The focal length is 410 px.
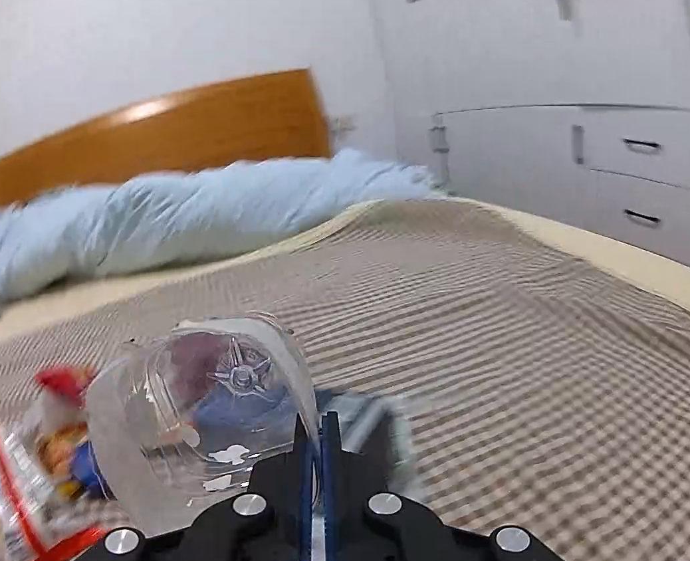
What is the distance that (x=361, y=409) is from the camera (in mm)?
236

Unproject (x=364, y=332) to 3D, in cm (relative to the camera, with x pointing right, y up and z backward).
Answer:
(2.2, -5.6, -44.5)

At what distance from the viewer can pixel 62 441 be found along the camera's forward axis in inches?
10.77

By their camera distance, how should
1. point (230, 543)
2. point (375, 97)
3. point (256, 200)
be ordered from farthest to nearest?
point (375, 97), point (256, 200), point (230, 543)

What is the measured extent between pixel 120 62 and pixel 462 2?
1.568m

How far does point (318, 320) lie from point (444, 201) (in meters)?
0.423

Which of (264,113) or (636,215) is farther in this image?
(264,113)

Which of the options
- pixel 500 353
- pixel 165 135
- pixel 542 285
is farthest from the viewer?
pixel 165 135

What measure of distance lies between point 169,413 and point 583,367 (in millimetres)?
344

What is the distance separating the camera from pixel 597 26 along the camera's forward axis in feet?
2.673

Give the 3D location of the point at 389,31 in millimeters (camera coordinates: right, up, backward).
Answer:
(256, 1327, -1883)

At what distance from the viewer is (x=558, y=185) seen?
1.208 metres

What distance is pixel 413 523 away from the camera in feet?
0.228

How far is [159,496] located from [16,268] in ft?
3.884

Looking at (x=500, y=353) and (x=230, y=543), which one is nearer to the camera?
(x=230, y=543)

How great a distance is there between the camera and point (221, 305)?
24.02 inches

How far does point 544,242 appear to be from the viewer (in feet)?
2.023

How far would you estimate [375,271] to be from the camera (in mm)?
631

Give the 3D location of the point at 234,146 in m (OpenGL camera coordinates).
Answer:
(-0.512, 0.643, -1.823)

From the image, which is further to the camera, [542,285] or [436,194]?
[436,194]

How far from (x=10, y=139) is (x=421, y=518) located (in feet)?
7.574

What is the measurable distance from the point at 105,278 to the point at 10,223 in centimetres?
52.1

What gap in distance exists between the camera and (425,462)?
0.257 m
